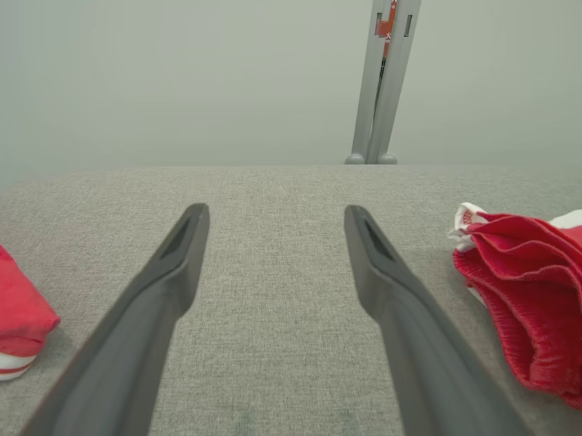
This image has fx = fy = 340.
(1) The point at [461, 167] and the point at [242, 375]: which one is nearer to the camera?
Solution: the point at [242, 375]
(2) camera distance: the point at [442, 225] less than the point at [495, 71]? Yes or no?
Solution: yes
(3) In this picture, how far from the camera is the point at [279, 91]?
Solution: 60.7 centimetres
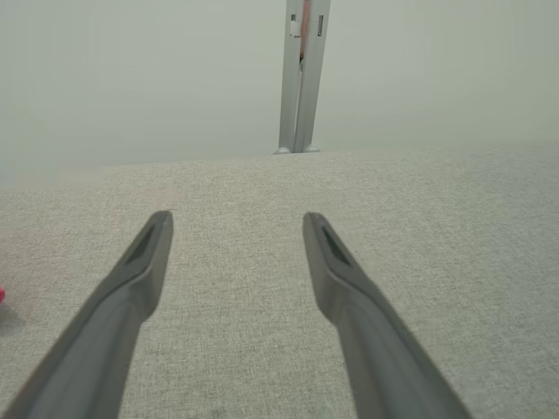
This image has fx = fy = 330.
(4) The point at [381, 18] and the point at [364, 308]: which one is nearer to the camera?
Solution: the point at [364, 308]
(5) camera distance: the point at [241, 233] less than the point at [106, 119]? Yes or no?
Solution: yes
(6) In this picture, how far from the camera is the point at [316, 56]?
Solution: 63.3 centimetres
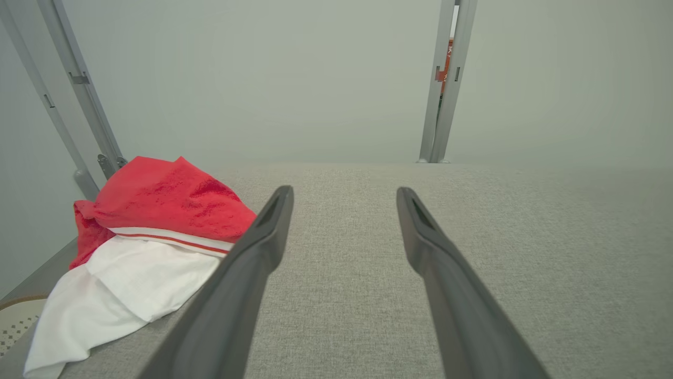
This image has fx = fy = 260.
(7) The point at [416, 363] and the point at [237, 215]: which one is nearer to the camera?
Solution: the point at [416, 363]
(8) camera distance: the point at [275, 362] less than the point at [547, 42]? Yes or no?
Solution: yes
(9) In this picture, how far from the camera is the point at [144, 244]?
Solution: 26.1 centimetres
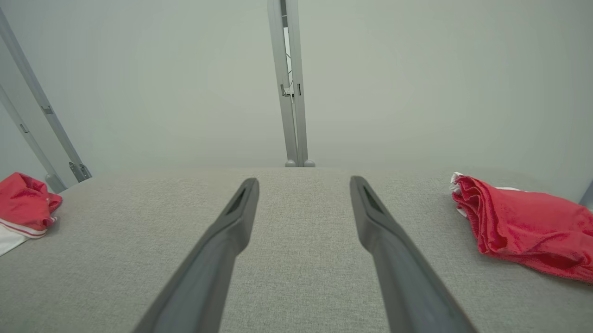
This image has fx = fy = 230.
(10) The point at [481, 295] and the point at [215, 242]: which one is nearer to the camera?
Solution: the point at [215, 242]
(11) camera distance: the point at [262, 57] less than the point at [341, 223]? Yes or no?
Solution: no
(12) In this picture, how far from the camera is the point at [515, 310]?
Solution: 21.1 centimetres
